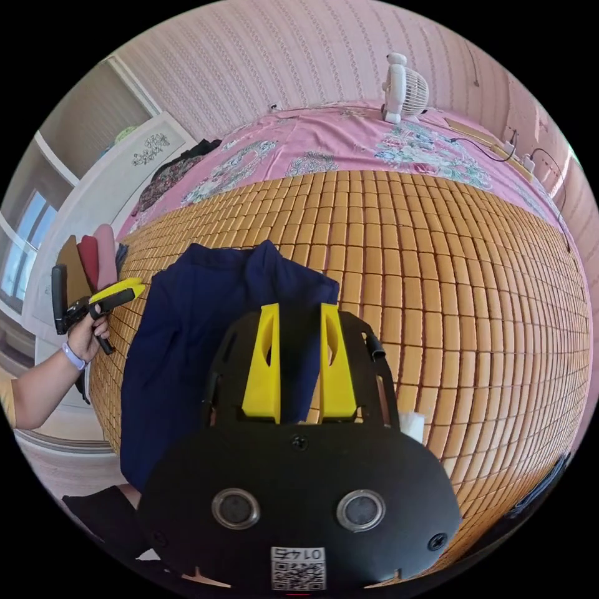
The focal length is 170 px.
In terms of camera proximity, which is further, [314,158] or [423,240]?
[314,158]

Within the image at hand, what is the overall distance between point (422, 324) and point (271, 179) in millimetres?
389

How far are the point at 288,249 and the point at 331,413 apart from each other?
211 mm

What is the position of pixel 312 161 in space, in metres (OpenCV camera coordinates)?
(0.026, -0.318, 0.310)

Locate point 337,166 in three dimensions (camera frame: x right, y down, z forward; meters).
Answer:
(0.073, -0.278, 0.279)

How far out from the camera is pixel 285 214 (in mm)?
259

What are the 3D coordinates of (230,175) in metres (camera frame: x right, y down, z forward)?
(-0.205, -0.379, 0.403)

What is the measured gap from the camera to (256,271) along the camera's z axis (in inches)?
8.42

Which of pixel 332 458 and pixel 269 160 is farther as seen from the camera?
pixel 269 160

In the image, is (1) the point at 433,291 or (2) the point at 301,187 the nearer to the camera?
(1) the point at 433,291

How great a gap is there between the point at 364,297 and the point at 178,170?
1033mm

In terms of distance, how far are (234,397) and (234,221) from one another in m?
0.32

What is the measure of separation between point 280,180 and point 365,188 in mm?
176

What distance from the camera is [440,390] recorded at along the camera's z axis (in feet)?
0.41

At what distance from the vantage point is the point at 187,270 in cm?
25.4

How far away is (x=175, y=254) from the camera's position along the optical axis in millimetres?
326

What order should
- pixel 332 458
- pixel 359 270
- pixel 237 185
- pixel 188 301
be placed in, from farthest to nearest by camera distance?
pixel 237 185
pixel 188 301
pixel 359 270
pixel 332 458

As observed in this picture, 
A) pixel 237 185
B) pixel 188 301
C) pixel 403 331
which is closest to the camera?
pixel 403 331

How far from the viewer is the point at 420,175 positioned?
22.2 centimetres

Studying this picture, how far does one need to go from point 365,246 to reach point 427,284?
0.09m

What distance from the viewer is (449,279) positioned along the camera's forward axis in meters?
0.16

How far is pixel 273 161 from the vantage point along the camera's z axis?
354 mm

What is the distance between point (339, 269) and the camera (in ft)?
0.65
